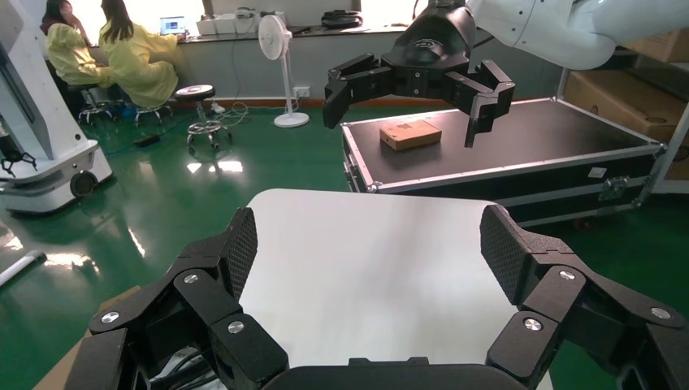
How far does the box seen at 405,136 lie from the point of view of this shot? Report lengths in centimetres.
Depth: 163.1 cm.
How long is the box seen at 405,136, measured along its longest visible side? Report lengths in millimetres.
I make the box seen at 405,136 about 270 mm.
